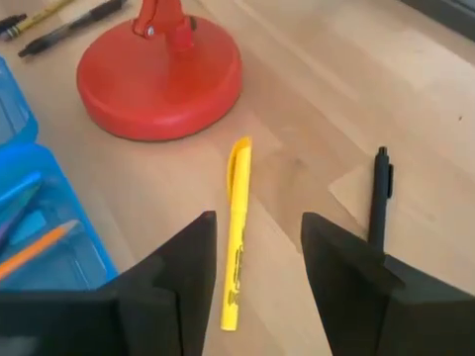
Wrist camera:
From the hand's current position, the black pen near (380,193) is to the right.
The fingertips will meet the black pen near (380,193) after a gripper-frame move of 3.7 inches to the right, 1.3 inches down and 4.4 inches forward.
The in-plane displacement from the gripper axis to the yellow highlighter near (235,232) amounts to 0.3 inches to the left and 2.0 inches down.
